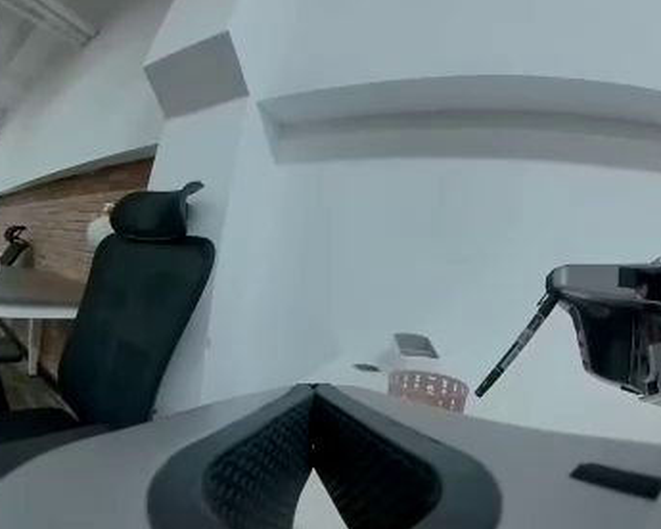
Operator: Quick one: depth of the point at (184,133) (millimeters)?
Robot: Approximately 843 mm.
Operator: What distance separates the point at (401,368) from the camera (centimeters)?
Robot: The depth is 59.5 cm.
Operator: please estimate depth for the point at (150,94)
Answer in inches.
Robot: Approximately 41.2 in.
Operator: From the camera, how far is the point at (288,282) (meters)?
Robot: Estimated at 0.872 m.
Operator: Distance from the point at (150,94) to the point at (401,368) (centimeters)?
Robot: Roughly 146.1 cm in a straight line.
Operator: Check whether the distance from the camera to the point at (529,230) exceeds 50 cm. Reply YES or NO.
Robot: YES
